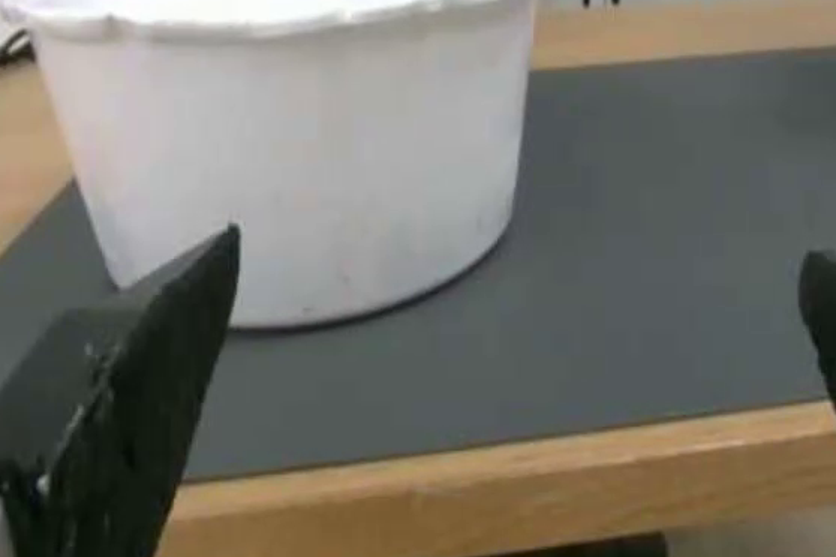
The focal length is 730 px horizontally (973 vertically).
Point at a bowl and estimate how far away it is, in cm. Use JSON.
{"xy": [289, 123], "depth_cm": 25.4}
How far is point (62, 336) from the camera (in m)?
0.097
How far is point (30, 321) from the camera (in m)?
0.305
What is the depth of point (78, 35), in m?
0.249
